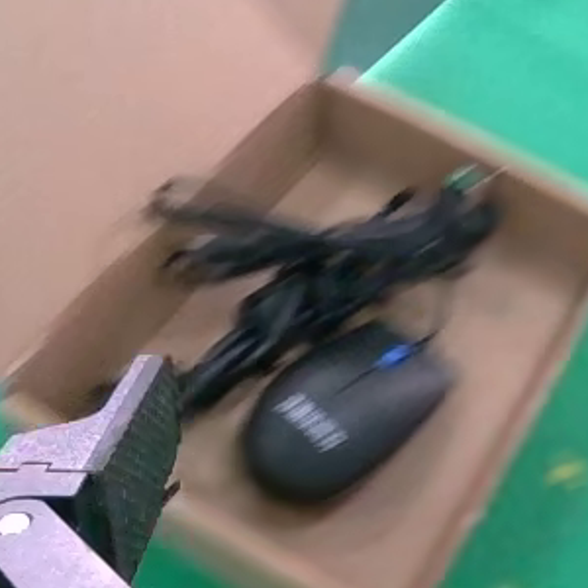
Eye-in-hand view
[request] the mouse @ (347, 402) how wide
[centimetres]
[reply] 5.6
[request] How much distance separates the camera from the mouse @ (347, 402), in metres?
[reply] 0.346
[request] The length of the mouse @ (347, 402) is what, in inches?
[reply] 3.5
